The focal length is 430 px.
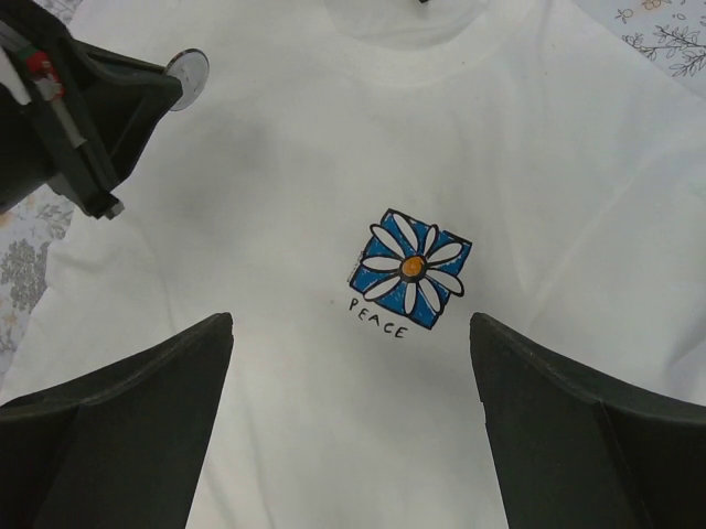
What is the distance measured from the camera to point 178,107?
27.6 cm

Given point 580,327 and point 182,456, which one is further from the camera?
point 580,327

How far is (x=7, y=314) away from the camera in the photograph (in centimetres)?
46.4

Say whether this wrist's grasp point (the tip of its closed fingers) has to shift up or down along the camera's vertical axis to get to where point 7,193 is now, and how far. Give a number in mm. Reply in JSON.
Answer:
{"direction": "up", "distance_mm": 50}

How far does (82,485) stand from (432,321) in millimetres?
259

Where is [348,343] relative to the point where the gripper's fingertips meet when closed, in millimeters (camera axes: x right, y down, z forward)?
(-3, 37, 181)

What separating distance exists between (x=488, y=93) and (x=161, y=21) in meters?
0.330

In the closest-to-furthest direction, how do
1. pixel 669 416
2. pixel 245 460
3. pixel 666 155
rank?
pixel 669 416, pixel 666 155, pixel 245 460

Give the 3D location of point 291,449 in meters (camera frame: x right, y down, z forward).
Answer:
(-0.048, 0.141, 0.339)

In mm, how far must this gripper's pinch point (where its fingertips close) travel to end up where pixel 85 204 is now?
153

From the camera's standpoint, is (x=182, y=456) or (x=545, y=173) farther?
(x=545, y=173)

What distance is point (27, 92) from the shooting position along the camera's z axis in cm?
15.4

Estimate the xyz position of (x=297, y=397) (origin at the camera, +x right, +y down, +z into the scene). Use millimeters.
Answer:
(-44, 101, 341)

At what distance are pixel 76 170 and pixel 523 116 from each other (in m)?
0.272

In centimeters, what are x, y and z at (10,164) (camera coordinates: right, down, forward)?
(-13.2, -4.0, 16.5)

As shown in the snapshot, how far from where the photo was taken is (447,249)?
1.001 feet

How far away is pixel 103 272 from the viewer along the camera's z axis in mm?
418

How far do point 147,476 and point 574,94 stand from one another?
322 mm

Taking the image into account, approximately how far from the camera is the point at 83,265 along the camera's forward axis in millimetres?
428

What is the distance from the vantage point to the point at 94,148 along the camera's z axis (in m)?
0.203

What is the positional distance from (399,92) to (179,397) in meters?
0.293

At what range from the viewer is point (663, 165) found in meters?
0.267

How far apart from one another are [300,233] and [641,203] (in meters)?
0.238

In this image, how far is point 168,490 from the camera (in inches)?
3.93

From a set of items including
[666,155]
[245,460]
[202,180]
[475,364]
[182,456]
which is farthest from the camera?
[202,180]

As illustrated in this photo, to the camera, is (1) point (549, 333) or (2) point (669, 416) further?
(1) point (549, 333)

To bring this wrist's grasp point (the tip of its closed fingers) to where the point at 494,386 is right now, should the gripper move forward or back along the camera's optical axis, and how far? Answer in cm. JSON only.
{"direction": "back", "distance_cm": 2.7}
